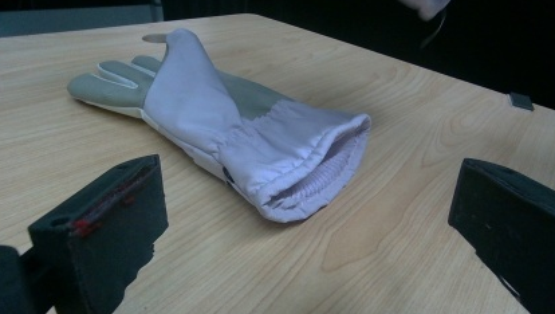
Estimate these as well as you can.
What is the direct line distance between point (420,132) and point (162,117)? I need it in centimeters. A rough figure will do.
22 cm

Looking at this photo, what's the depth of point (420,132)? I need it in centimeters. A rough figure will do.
27 cm

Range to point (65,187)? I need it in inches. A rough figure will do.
7 in

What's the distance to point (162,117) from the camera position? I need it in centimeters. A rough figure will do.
20 cm

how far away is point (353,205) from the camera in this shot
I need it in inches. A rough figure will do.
7 in

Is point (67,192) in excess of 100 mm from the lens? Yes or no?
Yes

